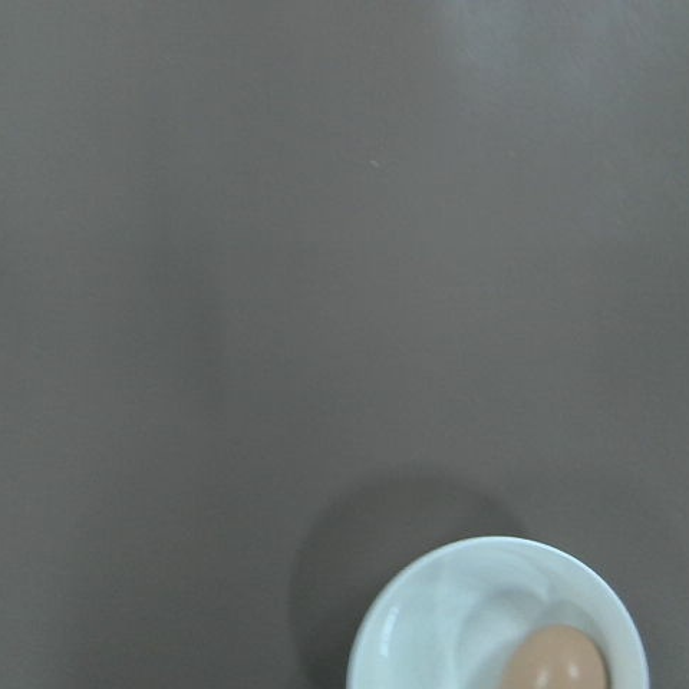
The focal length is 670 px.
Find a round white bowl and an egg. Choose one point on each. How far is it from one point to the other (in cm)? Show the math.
Round white bowl: at (445, 625), depth ≈ 30.9 cm
Egg: at (557, 659), depth ≈ 28.4 cm
Gap in the image plane ≈ 4.4 cm
Depth gap = 30.9 − 28.4 = 2.5 cm
Straight-line distance = √(gap in the image plane² + depth gap²) = √(4.4² + 2.5²) = 5.1 cm
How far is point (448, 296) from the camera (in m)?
0.33
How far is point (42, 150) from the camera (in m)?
0.33
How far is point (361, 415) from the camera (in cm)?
32.4
